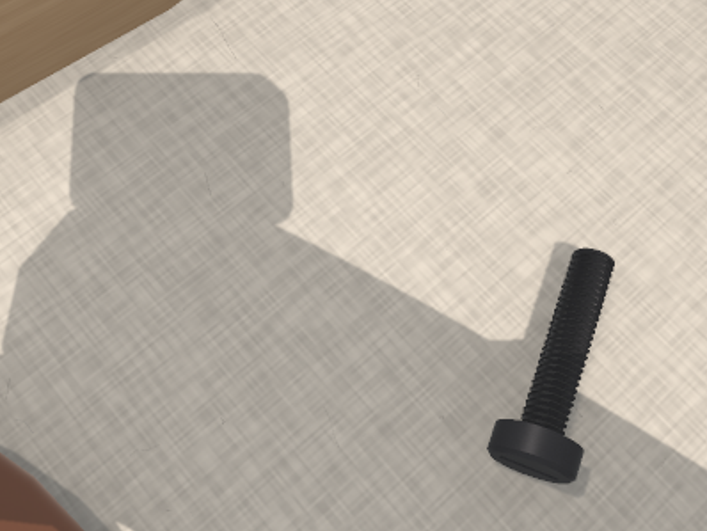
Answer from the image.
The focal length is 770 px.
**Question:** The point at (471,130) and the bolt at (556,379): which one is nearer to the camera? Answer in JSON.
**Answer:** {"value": "bolt at (556,379)"}

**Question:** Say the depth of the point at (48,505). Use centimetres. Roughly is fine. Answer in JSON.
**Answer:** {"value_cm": 18}

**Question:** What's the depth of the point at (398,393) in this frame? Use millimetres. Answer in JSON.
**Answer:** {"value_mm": 209}

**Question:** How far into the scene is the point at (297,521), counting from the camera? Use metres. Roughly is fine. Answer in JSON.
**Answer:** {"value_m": 0.20}

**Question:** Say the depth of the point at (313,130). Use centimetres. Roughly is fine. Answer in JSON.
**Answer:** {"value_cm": 24}

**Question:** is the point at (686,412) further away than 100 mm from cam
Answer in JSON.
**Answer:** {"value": true}

